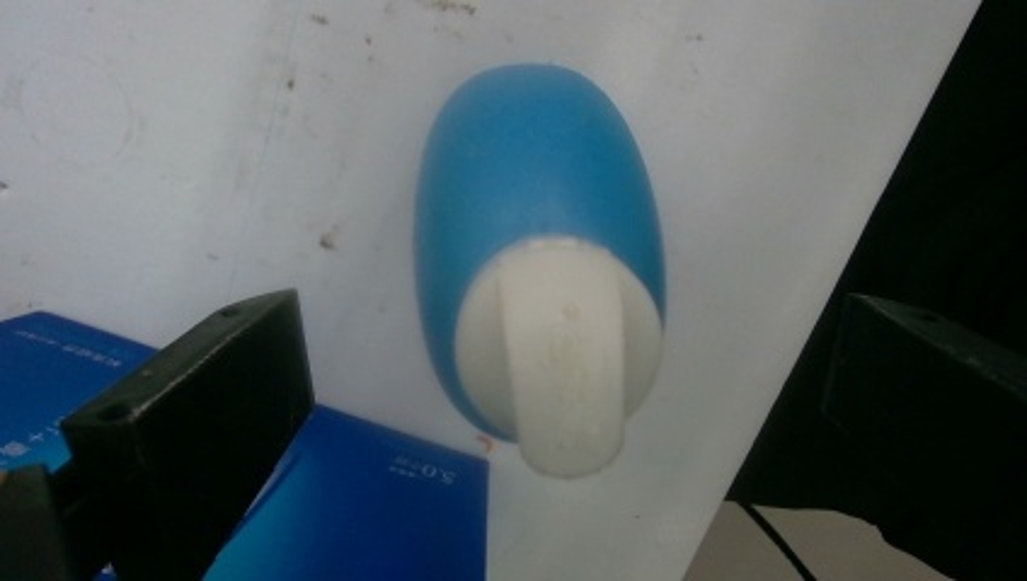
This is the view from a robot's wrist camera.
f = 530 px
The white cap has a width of 3.3 centimeters.
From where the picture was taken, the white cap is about 7.6 centimeters away.
